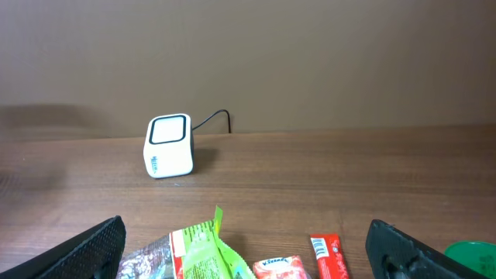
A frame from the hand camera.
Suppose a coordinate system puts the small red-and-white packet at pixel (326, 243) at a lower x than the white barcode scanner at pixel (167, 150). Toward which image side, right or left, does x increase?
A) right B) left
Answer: B)
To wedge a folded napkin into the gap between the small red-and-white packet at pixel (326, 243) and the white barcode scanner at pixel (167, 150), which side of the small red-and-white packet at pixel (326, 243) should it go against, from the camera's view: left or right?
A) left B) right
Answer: A)
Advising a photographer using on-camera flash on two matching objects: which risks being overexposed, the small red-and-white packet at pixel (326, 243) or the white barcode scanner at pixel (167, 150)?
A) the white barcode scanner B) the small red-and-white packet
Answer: B)
